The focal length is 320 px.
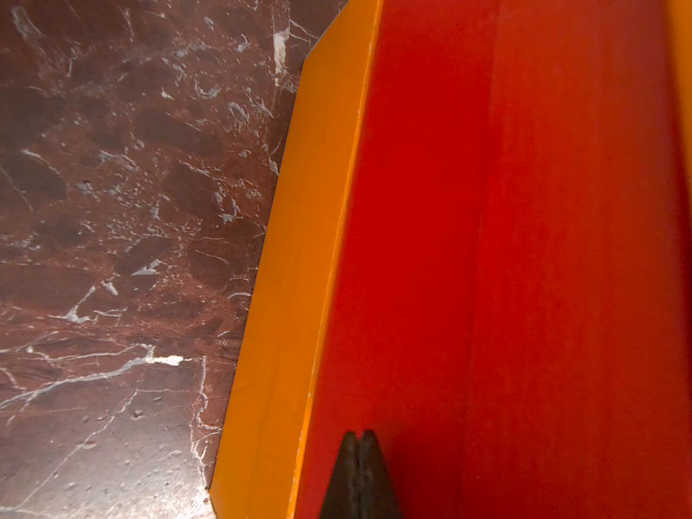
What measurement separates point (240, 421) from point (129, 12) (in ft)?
0.84

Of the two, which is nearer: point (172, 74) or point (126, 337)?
point (126, 337)

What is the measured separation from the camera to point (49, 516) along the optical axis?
0.18 meters

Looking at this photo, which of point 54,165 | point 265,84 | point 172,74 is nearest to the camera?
point 54,165

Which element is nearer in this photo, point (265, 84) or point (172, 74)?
point (172, 74)

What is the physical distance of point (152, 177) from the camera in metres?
0.22

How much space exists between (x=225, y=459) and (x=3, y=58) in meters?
0.25

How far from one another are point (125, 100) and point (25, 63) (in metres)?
0.05

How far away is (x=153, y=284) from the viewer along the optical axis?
21.3cm

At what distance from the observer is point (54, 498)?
0.18 metres

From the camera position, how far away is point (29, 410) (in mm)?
178

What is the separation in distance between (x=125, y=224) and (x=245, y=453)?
0.15 metres

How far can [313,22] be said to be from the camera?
0.30 metres

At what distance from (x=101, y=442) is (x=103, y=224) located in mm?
121

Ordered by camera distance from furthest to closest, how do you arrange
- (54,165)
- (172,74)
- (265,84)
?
(265,84) → (172,74) → (54,165)

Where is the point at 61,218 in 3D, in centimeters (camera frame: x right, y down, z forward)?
(-16.4, -2.2, 19.1)

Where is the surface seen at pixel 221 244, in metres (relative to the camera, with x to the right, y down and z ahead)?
(-0.091, -0.010, 0.239)

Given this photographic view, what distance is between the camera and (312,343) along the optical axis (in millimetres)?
121

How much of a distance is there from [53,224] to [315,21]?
257mm

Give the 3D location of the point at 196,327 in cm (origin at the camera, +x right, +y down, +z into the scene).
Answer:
(-10.3, 4.4, 22.5)

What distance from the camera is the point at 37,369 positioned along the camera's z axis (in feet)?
0.59

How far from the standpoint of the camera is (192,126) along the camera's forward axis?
0.23 meters

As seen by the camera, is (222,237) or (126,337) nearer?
(126,337)
